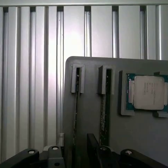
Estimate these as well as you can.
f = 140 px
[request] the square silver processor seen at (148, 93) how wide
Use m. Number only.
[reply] 0.039
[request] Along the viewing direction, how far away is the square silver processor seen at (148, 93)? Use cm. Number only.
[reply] 17.1
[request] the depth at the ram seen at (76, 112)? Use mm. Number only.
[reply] 176
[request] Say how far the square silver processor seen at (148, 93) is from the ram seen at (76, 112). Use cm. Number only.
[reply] 9.3
